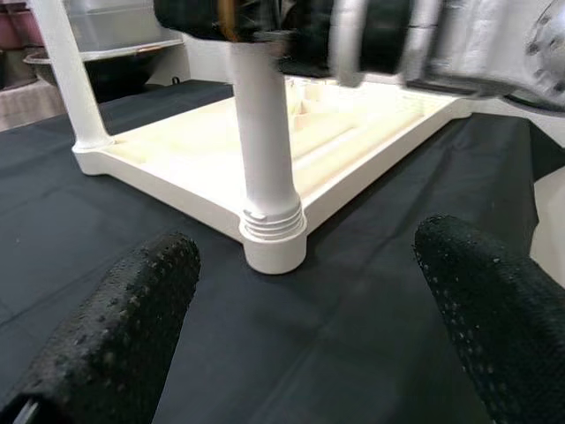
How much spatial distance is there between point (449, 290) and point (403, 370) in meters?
0.138

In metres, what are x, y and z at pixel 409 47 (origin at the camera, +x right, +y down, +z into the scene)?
(0.054, -0.072, 0.155)

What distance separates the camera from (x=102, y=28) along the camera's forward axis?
84.8cm

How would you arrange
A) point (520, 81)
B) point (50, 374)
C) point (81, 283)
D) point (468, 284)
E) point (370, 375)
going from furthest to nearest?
point (81, 283) > point (370, 375) > point (520, 81) > point (468, 284) > point (50, 374)

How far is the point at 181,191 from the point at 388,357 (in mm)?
237

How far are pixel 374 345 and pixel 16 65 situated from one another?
1267 millimetres

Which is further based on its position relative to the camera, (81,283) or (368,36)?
(81,283)

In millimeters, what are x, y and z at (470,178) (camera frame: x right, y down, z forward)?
(207, -37, 398)

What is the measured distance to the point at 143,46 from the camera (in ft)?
2.991

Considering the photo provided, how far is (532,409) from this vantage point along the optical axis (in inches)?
2.45

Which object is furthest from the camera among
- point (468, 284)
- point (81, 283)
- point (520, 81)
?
point (81, 283)

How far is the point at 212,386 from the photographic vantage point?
19.9 centimetres

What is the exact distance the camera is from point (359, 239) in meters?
0.307

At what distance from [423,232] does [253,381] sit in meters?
0.148

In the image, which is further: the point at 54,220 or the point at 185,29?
the point at 54,220

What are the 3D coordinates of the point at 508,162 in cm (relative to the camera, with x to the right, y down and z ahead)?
(27.3, -5.9, 43.2)

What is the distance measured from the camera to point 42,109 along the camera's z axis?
3.483 ft

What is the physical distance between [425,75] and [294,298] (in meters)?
0.164

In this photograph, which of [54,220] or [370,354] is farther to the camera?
[54,220]

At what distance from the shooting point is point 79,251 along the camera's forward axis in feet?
1.032

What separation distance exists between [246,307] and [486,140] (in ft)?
1.389

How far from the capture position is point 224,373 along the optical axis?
20.6 centimetres

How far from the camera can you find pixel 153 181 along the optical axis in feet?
1.246
